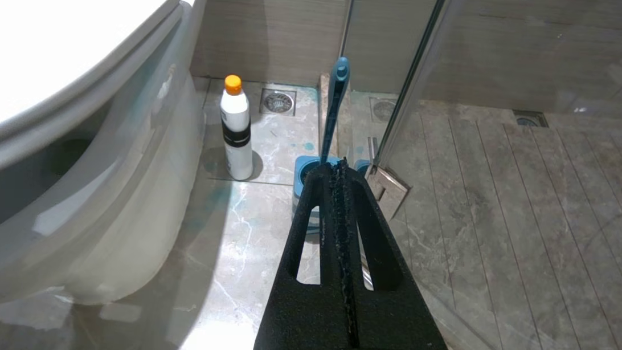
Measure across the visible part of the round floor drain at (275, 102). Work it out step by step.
True size: about 8.5 cm
Opposite edges: (264, 102), (293, 102)
Apparent size = 293 - 264 = 29 px
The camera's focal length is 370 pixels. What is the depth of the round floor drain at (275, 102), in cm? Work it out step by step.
Depth = focal length * true size / apparent size = 370 * 8.5 / 29 = 108.4 cm
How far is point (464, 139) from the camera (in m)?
0.422
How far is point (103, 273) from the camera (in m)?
0.602
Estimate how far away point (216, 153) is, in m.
0.941
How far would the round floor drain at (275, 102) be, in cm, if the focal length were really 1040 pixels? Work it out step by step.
Depth = focal length * true size / apparent size = 1040 * 8.5 / 29 = 304.8 cm
